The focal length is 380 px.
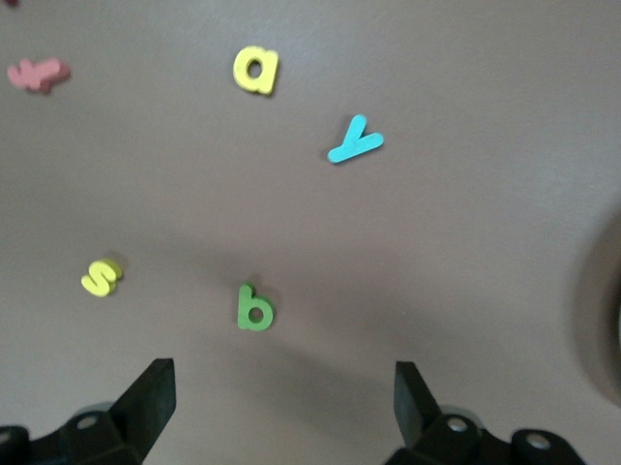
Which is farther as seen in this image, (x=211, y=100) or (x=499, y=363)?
(x=499, y=363)

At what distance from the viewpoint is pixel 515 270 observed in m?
0.251

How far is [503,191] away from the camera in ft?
0.790

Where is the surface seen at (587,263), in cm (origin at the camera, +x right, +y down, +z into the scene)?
(18.3, 1.9, 24.8)

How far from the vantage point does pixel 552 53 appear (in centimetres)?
22.4

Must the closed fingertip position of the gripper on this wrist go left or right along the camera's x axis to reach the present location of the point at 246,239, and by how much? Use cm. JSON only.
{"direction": "left", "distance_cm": 3.4}

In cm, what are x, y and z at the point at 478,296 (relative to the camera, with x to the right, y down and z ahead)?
(11.3, 4.3, 25.6)

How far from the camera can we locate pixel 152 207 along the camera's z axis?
0.252 metres

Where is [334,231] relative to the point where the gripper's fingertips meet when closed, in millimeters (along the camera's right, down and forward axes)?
(25, -62, 87)

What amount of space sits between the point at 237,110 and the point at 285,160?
0.043 m

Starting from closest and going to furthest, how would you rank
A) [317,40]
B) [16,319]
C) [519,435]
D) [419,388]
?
[519,435]
[419,388]
[317,40]
[16,319]

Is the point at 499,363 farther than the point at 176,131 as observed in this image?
Yes

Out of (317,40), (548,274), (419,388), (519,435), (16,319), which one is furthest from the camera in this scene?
(16,319)

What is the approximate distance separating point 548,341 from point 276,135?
23.4cm

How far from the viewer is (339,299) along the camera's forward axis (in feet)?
0.853

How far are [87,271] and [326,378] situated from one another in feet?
0.610

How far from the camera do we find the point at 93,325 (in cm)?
27.1

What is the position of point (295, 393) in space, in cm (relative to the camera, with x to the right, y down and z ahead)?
(-1.3, 11.8, 27.6)

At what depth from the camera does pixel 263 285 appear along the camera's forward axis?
0.853ft

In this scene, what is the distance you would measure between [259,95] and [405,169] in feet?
0.338

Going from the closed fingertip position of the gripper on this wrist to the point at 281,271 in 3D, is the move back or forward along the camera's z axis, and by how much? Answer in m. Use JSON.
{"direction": "forward", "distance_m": 0.094}

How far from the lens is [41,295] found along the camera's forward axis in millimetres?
268

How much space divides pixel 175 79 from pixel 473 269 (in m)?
0.230

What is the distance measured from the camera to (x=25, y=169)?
0.249 metres

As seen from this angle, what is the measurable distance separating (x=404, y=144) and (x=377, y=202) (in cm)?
4.0

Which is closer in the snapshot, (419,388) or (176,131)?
(419,388)

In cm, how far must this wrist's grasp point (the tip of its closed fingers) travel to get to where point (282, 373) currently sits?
11.8
